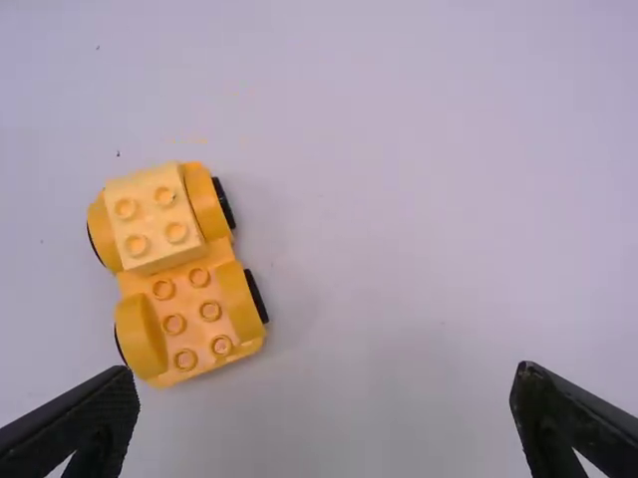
Of the two, point 205,32 and the chassis at 191,320, which one is farther back?
A: point 205,32 B: the chassis at 191,320
A
Kindly provide the distance between the paler yellow block at 156,216 and the chassis at 191,320.
A: 4.7 centimetres B: 2.2 centimetres C: 10.0 centimetres
A
Give the 3D distance separating point 205,32 and point 543,357.
A: 50.3 centimetres B: 25.8 centimetres
B
What depth does the camera see the paler yellow block at 156,216 at?
A: 126.0 centimetres B: 63.1 centimetres C: 15.8 centimetres D: 31.6 centimetres
C
Going by depth from the camera, is point 81,218 the nearer one relative to point 522,112?
A: No B: Yes
B
Tell me the distance from the camera to point 228,449.
A: 64.9 centimetres B: 41.9 centimetres C: 17.5 centimetres D: 27.1 centimetres
C
